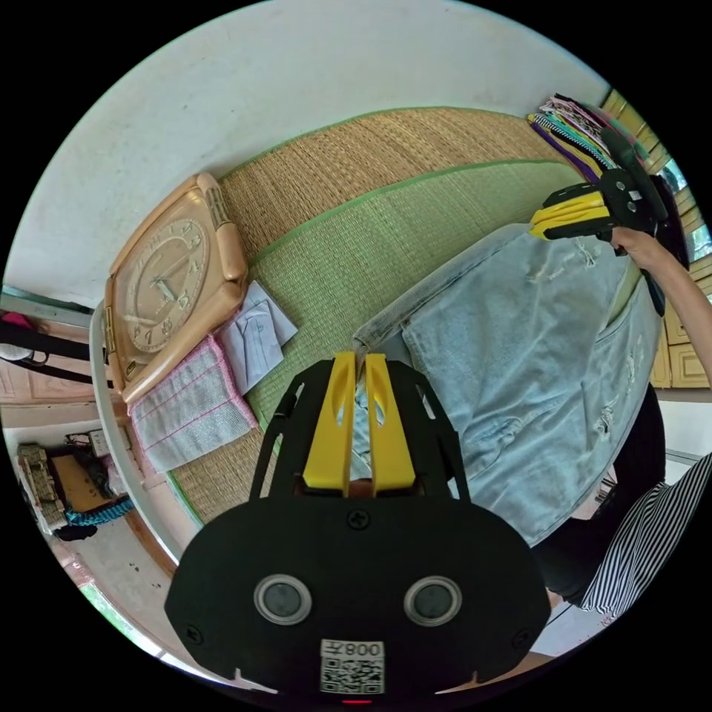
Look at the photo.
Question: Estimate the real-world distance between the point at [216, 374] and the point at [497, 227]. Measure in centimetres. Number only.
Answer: 54.6

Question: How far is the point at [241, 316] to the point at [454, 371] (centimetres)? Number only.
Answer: 33.5

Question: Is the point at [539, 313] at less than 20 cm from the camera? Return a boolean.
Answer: false

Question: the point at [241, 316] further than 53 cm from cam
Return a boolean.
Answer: false

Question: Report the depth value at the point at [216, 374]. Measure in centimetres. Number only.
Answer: 28.1

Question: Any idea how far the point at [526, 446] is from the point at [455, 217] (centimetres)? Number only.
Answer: 40.4

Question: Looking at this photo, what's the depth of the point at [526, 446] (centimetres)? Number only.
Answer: 26.3

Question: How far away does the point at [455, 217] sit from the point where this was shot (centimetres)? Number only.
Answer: 29.0

